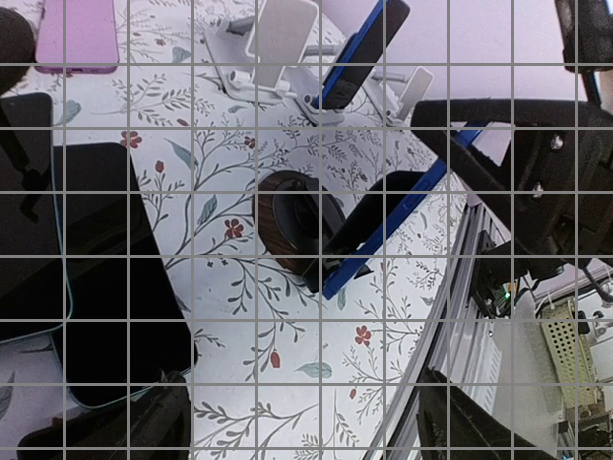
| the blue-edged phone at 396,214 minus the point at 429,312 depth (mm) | -159 |
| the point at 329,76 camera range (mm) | 306 |
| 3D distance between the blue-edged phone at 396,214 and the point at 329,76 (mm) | 204 |
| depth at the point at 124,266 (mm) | 152 |
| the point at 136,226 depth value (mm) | 167 |
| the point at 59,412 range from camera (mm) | 105 |
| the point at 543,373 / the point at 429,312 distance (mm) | 467 |
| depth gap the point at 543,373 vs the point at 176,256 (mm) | 324 |
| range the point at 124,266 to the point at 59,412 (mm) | 83 |
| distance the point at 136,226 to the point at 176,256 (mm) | 31 |
